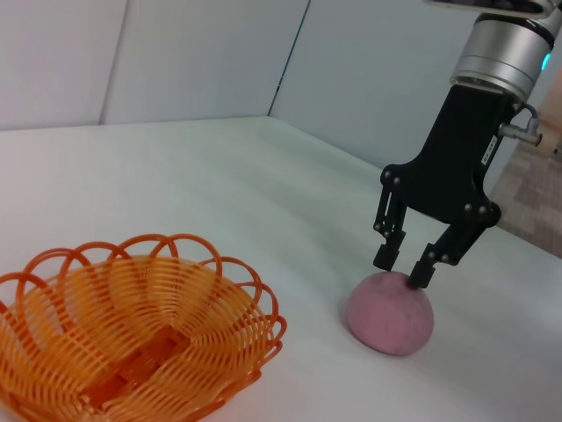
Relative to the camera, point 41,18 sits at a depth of 47.7 centimetres.
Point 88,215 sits 41.6 centimetres from the camera.
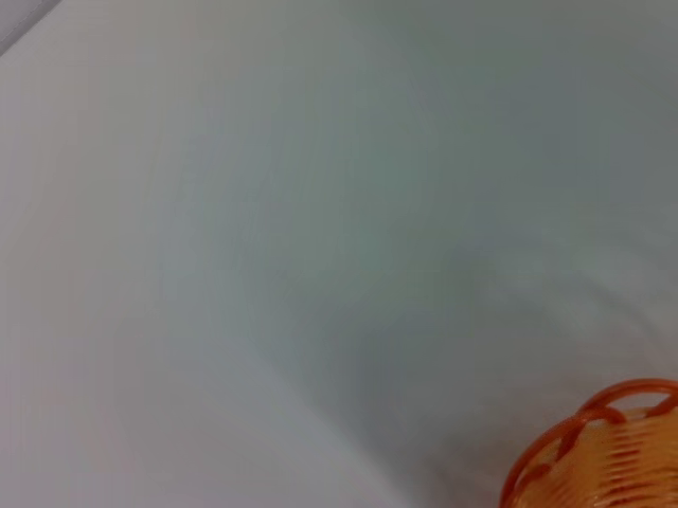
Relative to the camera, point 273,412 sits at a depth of 22.9 centimetres.
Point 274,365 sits 23.3 centimetres from the camera.
